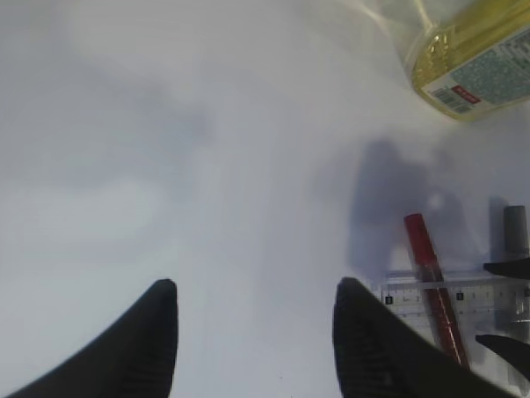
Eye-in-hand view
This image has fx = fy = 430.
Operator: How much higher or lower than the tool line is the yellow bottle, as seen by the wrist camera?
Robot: Up 51 millimeters
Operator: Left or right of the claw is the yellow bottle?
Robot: Right
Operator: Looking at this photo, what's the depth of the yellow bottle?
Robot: Roughly 248 millimeters
